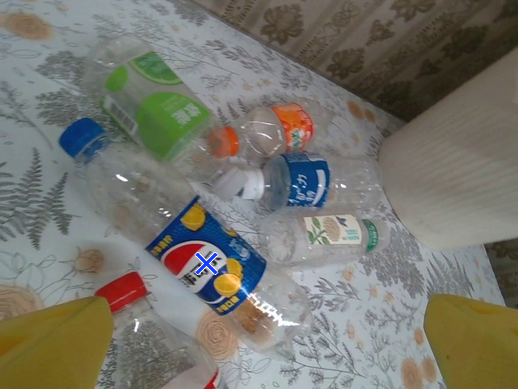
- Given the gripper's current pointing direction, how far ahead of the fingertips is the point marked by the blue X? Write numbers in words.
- Eleven centimetres
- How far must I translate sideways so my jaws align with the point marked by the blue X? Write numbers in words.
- Four centimetres to the left
